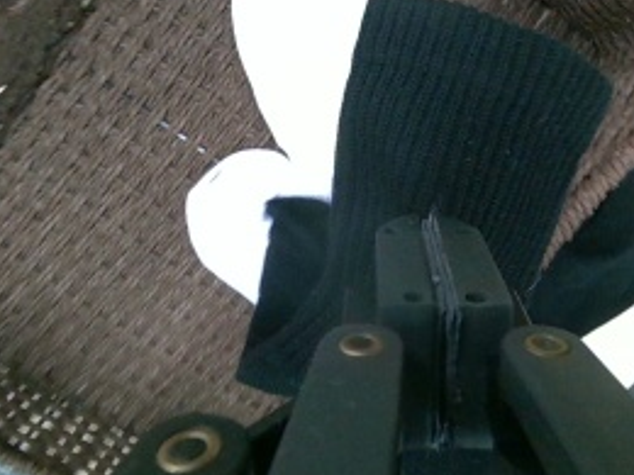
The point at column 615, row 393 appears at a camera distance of 6 cm.
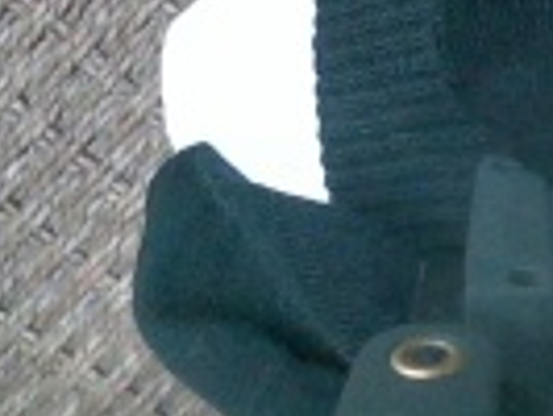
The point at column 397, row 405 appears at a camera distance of 7 cm.
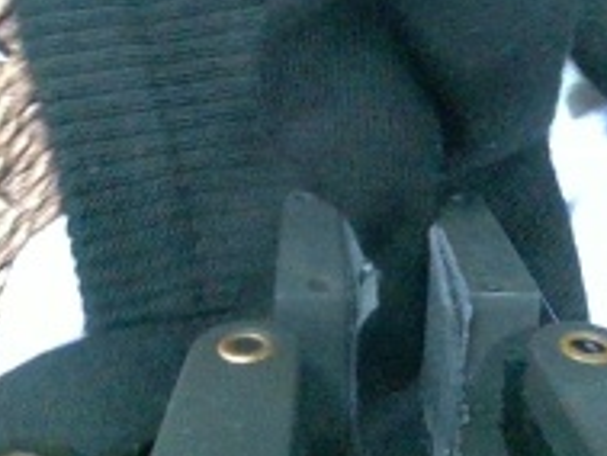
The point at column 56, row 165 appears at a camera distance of 10 cm.
